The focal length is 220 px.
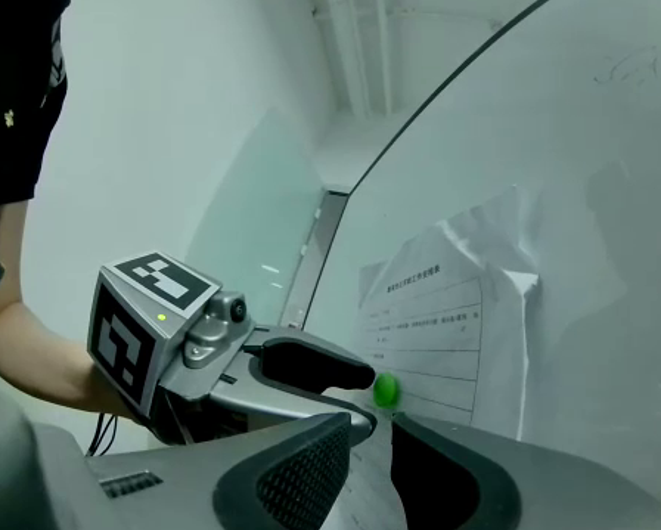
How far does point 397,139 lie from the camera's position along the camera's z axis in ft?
1.402

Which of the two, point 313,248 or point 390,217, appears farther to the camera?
point 313,248

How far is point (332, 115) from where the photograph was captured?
2.227 metres

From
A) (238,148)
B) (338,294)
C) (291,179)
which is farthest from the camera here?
(291,179)

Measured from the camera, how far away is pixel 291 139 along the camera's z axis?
1.514m

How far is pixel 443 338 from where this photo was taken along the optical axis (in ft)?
0.388

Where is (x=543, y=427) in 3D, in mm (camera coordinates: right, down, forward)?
(78, 60, 46)

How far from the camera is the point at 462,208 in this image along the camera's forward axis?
0.494ft

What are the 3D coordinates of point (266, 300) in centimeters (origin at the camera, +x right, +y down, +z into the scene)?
(-45.2, 23.9, 154.8)

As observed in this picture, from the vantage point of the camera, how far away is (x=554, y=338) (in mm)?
58

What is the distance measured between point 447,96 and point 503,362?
1.169ft

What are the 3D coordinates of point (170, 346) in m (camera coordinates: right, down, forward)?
(-0.091, 0.041, 0.109)

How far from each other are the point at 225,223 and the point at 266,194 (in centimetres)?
34.0

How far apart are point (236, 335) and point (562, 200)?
213 mm

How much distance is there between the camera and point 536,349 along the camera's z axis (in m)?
0.064

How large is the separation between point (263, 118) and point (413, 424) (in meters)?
1.651

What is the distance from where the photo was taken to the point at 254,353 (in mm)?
149

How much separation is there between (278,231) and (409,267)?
145.9 centimetres

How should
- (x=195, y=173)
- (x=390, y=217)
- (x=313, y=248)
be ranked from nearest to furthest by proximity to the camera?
(x=390, y=217), (x=195, y=173), (x=313, y=248)

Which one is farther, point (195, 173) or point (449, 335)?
point (195, 173)

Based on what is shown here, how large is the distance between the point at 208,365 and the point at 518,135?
0.836 ft

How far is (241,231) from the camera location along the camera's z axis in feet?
4.352

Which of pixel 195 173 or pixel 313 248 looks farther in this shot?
pixel 313 248
